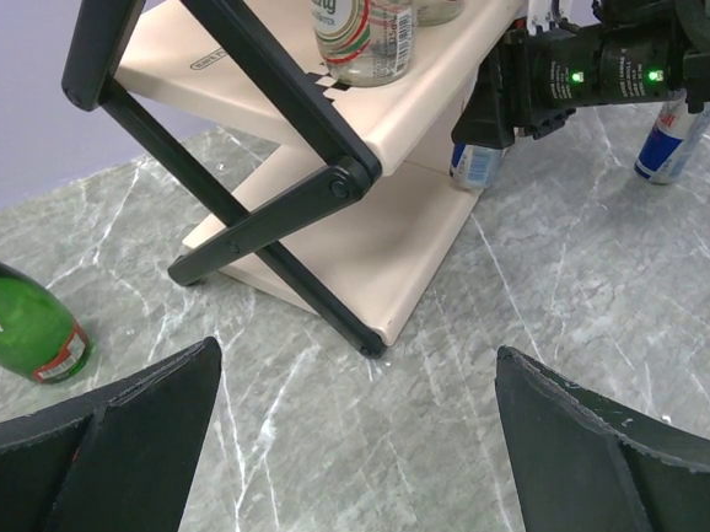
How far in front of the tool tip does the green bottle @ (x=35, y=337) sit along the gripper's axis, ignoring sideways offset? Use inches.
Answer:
5.5 inches.
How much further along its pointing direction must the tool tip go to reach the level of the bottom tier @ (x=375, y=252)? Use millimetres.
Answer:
270 millimetres.
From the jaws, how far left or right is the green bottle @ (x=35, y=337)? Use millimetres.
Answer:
277 millimetres left.
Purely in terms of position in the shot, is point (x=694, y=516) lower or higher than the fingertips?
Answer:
Lower.
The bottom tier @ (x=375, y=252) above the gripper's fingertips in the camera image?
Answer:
Yes.
